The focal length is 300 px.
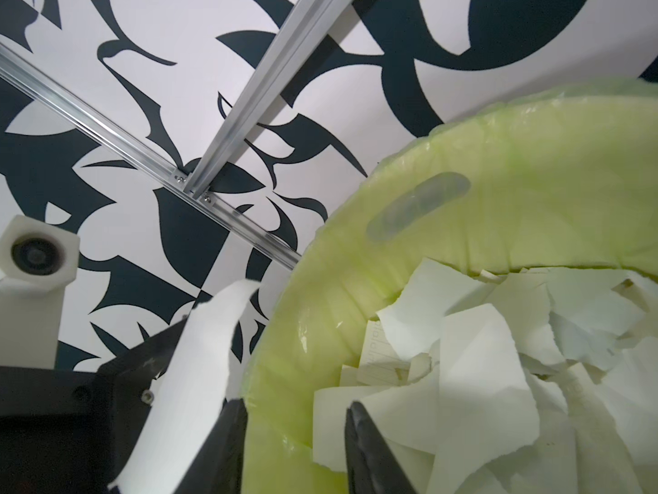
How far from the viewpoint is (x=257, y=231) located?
62.5cm

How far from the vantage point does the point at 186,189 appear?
1.733 feet

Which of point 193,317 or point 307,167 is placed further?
point 307,167

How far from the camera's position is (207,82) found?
1.150 feet

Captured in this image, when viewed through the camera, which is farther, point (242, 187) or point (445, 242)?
point (242, 187)

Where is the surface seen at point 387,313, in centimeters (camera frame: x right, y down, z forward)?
(4.9, 5.3, 26.6)

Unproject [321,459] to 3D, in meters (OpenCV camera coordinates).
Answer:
(-0.006, 0.138, 0.216)

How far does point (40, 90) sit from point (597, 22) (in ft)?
2.225

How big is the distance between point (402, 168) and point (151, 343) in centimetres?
18.2

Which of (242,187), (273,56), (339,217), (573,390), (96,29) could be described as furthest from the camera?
(242,187)

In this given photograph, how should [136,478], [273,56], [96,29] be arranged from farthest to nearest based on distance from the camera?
[96,29] > [273,56] > [136,478]

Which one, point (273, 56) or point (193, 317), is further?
point (273, 56)

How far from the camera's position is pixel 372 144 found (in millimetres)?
358

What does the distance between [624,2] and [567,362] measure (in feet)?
0.695

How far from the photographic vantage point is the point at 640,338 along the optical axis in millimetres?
171

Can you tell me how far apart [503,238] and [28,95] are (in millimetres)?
679

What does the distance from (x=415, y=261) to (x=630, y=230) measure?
0.417 feet

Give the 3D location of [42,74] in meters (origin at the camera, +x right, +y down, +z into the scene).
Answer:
(-0.450, -0.254, 0.435)

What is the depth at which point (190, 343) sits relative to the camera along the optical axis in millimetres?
103

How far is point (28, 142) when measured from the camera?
0.437 meters

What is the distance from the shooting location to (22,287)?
12.8 cm

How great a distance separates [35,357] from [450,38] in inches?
12.87

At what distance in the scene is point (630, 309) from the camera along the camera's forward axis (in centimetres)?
18.0
